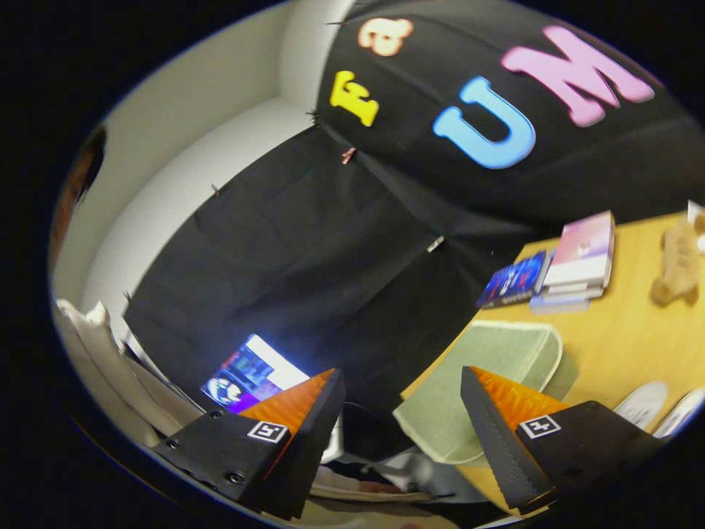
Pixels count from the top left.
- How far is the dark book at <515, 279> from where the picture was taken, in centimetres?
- 59.3 cm
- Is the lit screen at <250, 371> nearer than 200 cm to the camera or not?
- Yes
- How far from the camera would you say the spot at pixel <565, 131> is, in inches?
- 13.2 in
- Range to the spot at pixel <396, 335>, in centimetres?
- 106.2 cm
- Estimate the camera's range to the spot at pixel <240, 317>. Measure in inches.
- 42.3 in
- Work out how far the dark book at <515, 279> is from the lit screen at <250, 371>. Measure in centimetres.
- 111.7 cm
